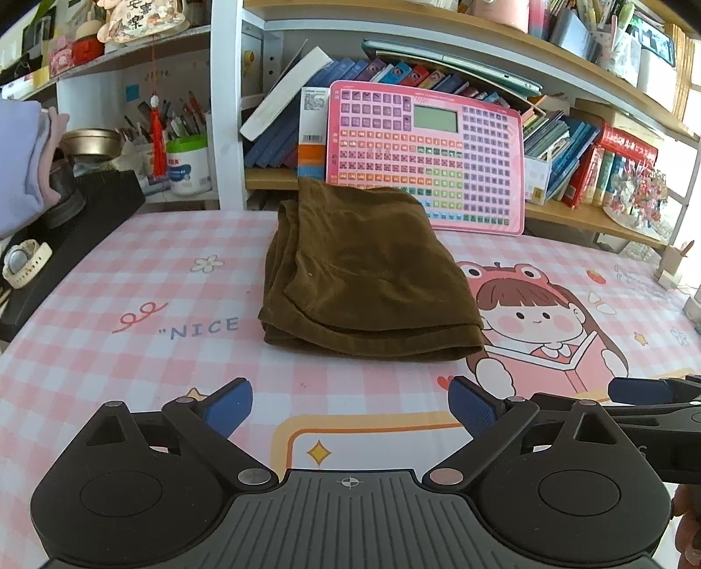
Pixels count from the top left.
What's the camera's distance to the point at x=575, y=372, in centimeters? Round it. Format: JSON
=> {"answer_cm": 25}
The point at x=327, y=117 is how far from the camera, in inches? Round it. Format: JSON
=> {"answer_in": 16}
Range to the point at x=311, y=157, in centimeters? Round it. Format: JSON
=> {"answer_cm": 44}
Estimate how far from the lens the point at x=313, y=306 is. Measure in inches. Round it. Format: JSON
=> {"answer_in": 9}
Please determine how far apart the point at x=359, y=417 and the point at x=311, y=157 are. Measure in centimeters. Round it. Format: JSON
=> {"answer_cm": 38}
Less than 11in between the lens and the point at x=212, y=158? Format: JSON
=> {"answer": false}
